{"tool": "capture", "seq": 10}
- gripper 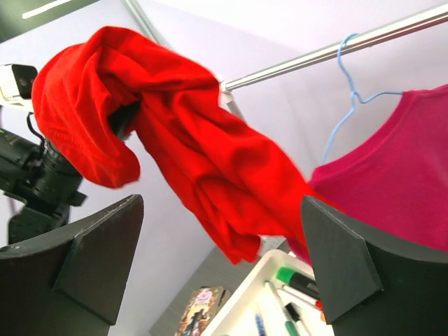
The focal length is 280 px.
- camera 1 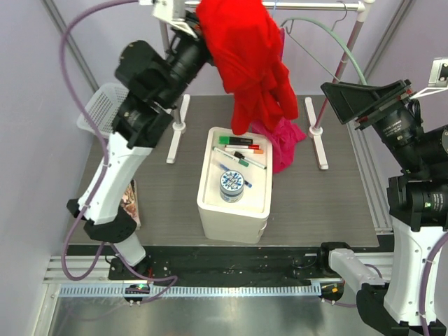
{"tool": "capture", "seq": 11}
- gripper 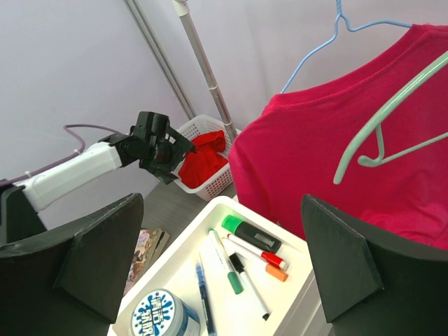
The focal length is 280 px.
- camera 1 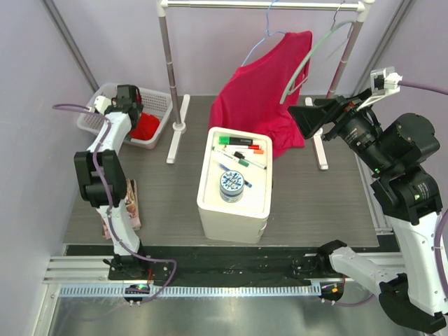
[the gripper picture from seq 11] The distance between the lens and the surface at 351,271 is 9.0 centimeters.
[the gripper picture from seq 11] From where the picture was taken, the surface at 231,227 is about 45.1 centimeters away.
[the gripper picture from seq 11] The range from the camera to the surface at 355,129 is 43.4 centimeters.
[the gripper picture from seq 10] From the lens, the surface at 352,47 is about 36.4 centimeters away.
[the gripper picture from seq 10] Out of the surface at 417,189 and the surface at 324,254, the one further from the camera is the surface at 417,189.
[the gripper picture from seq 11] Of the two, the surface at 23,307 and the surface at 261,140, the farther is the surface at 261,140.
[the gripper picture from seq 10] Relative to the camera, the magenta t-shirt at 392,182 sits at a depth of 47.0 centimeters.
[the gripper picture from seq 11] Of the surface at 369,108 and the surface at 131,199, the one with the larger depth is the surface at 369,108.
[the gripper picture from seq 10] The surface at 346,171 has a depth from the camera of 46.4 centimeters.
